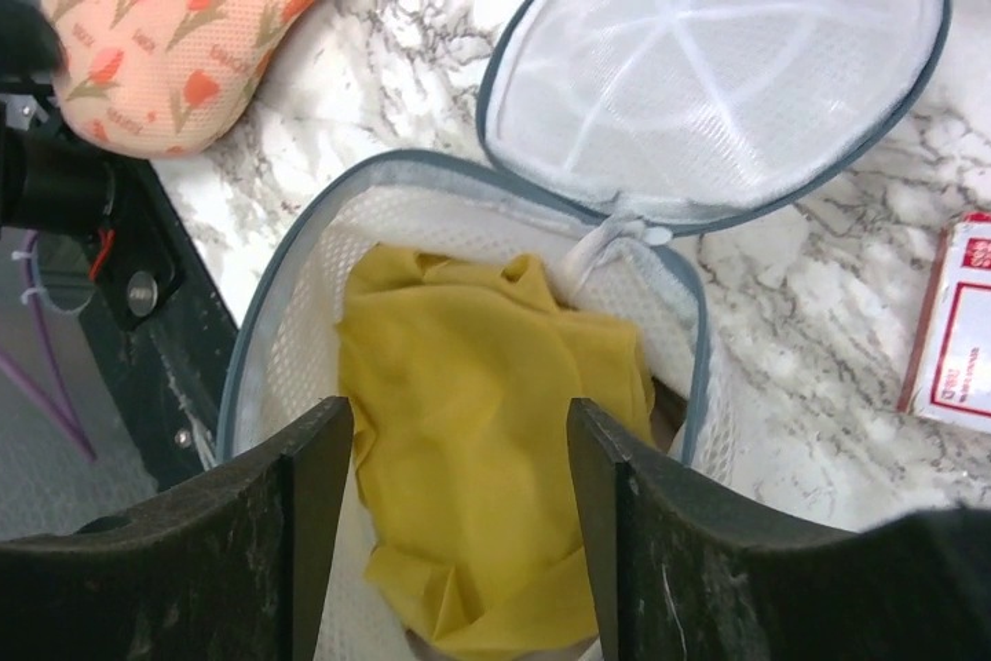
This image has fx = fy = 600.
[INFO] distance from fingertips to the orange-pink patterned pouch (cm): 30.0
[INFO] the laundry bag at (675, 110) depth (cm): 20.3
[INFO] the laundry bag lateral side relative to the gripper: right
